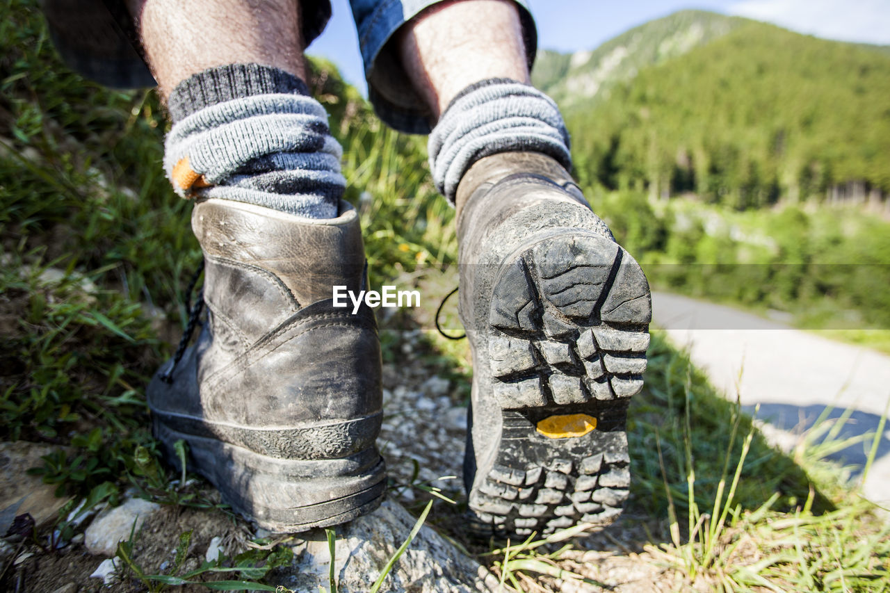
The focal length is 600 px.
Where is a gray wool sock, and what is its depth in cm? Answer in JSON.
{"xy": [253, 141], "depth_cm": 34.7}
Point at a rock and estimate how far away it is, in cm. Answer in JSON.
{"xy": [117, 525], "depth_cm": 35.2}
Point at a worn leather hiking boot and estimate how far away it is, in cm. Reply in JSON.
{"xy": [545, 347], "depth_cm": 32.9}
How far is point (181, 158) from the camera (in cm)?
35.9
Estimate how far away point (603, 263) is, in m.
0.319
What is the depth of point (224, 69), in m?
0.351
